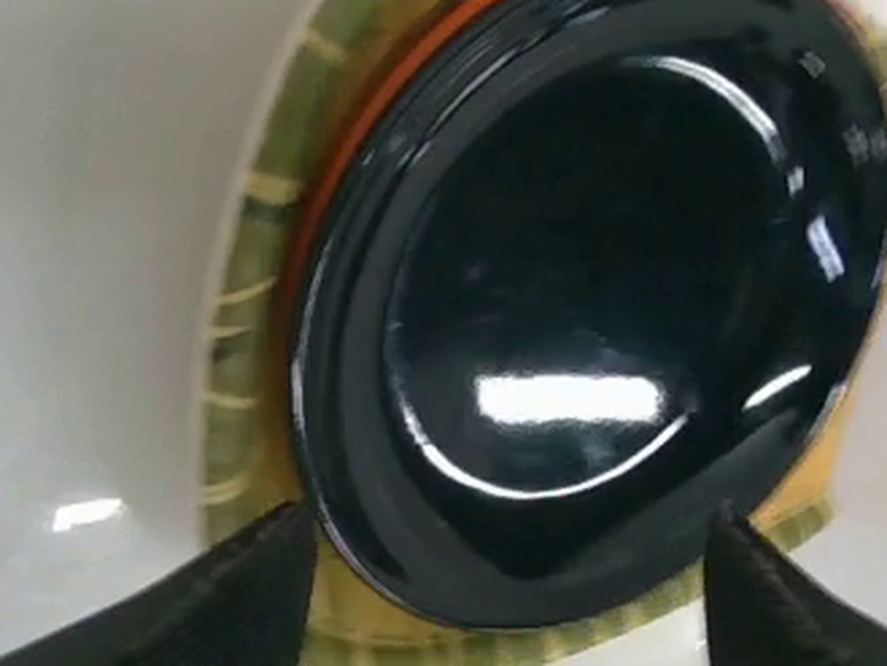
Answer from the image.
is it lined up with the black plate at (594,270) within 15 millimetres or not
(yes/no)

No

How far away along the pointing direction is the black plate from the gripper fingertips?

Looks like 77 millimetres.

